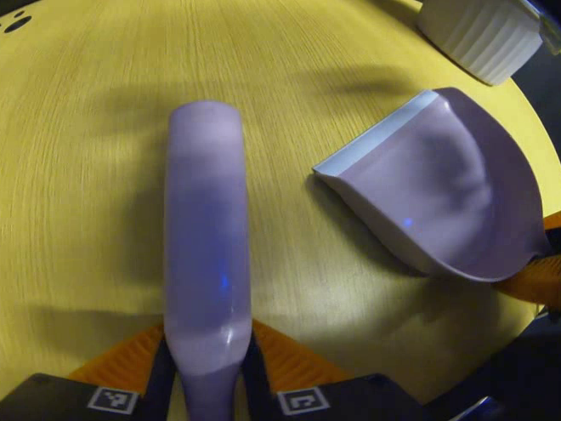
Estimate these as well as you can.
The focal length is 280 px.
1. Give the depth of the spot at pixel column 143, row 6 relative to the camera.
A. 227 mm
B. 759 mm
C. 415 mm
A
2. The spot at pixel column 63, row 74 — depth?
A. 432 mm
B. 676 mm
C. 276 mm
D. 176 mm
D
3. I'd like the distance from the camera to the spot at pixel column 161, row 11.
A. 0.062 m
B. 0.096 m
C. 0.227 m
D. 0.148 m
C
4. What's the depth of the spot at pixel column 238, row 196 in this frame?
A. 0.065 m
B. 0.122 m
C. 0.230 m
B
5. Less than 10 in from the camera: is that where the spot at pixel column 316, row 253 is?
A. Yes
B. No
A
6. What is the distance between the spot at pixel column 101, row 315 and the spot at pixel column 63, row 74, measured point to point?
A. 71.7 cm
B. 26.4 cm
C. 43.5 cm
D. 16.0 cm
B
